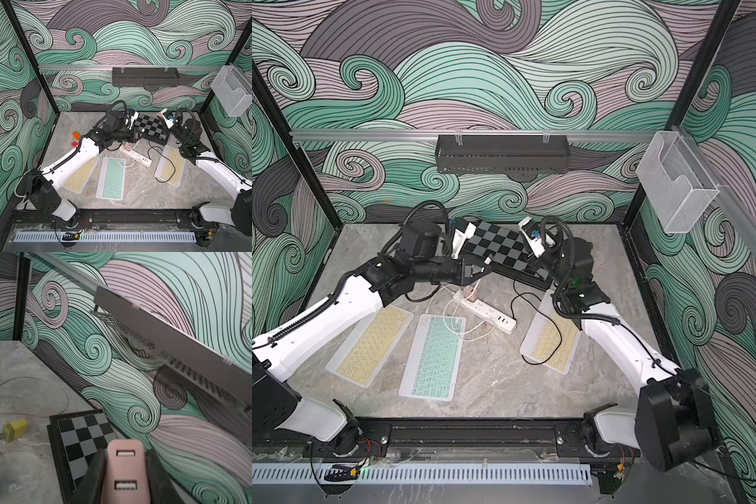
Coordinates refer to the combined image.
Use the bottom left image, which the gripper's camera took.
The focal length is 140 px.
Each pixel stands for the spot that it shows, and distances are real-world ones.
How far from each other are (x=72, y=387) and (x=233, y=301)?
635mm

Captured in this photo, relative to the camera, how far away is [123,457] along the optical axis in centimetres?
9.0

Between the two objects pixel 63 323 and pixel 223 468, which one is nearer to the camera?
pixel 223 468

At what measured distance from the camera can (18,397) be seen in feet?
1.539

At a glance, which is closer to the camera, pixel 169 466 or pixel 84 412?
pixel 84 412

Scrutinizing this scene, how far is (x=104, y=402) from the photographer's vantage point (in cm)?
59.6

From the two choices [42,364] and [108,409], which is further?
[42,364]

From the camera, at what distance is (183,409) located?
0.471 meters

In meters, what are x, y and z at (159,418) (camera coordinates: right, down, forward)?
(0.120, 0.136, 0.512)

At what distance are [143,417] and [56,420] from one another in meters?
0.300

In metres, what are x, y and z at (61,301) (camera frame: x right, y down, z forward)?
(-0.269, -0.295, 0.578)

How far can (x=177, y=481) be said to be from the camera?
499 millimetres

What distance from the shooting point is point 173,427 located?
49.7 centimetres

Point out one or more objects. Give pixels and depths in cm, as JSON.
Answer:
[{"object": "rounded pink adapter", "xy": [124, 472], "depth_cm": 8.4}]

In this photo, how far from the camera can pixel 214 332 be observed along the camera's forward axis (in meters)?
0.383

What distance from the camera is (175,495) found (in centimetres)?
6.1

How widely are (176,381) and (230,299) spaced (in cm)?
24.0

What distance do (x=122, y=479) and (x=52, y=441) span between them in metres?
0.395
